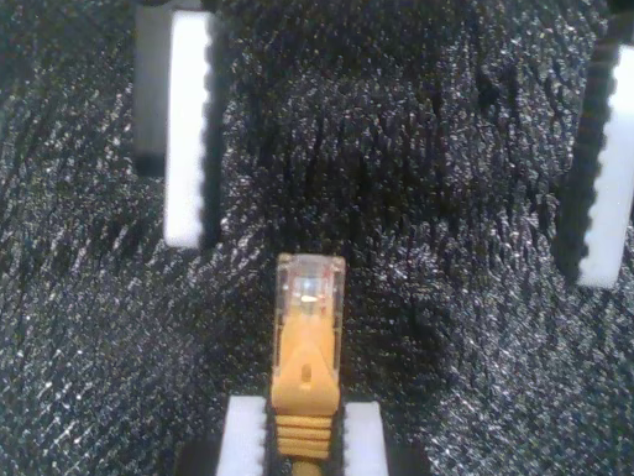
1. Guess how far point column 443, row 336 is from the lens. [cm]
Point column 443, row 336 sits about 42.3 cm away.
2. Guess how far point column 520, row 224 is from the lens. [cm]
Point column 520, row 224 sits about 42.7 cm away.
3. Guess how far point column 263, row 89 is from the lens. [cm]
Point column 263, row 89 sits about 44.7 cm away.
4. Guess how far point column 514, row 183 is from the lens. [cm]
Point column 514, row 183 sits about 42.9 cm away.
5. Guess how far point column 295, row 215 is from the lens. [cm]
Point column 295, row 215 sits about 43.8 cm away.
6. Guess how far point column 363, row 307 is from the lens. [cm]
Point column 363, row 307 sits about 42.8 cm away.
